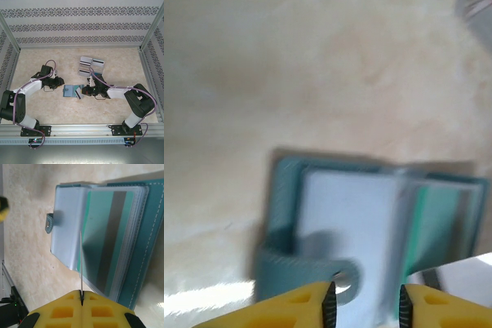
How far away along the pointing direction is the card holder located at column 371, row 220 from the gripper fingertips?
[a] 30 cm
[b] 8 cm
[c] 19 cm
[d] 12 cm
b
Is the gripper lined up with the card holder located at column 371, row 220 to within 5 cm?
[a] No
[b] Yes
b
